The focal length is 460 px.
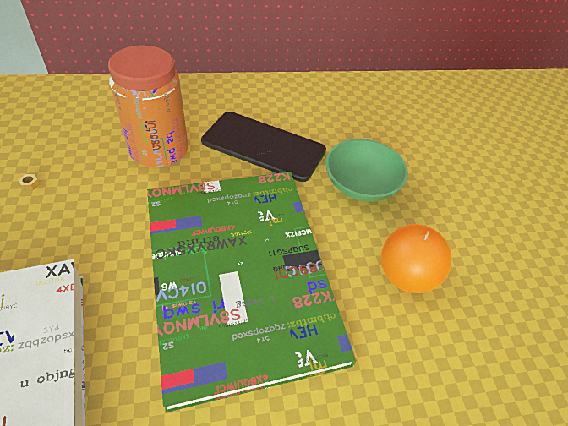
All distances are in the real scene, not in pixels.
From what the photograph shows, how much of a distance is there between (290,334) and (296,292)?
0.136 feet

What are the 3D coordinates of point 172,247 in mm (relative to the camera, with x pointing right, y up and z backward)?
(-107, -33, -449)

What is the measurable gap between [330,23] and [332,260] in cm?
65.1

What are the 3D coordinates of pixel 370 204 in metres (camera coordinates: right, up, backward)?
(0.099, 0.009, -0.517)

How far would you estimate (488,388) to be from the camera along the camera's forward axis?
1.265 feet

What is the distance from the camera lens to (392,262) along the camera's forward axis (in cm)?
41.5

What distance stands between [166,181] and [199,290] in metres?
0.16

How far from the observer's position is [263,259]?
17.50 inches

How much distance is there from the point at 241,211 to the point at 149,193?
0.325ft

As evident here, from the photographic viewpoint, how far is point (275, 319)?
0.40 metres

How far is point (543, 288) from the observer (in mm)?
455

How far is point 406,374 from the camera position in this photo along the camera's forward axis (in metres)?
0.39

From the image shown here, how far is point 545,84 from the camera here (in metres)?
0.71

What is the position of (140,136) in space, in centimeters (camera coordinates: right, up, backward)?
(-15.1, 8.1, -49.6)

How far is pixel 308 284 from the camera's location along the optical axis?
1.408ft

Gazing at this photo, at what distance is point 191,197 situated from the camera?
492 millimetres

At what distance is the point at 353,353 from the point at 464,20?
0.86m
